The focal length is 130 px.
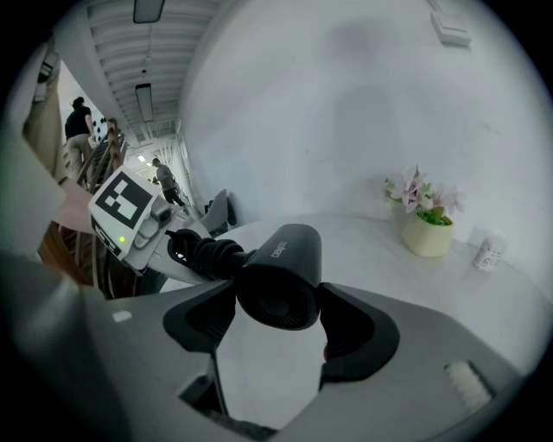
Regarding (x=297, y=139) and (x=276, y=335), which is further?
(x=297, y=139)

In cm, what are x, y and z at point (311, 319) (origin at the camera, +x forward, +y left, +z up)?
(8.0, -2.6, -7.5)

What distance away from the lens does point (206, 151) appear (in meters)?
1.277

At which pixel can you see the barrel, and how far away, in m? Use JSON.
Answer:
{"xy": [281, 276], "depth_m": 0.082}

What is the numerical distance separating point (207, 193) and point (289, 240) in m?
2.016

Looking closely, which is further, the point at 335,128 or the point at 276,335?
the point at 335,128

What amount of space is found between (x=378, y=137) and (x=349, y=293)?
0.427 meters

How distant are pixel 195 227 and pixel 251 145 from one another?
0.668m

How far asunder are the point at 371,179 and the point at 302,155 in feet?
0.899

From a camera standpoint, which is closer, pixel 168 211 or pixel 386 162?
pixel 168 211

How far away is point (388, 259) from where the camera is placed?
8.78 inches

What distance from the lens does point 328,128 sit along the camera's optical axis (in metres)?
0.373

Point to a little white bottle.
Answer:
(490, 252)

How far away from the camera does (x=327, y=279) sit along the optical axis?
0.221 m

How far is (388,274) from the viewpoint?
192 mm

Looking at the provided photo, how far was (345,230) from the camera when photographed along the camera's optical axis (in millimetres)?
347

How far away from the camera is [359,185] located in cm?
38.2

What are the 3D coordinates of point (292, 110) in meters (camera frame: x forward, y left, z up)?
(0.429, -0.062, 0.430)

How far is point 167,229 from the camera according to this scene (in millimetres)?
151
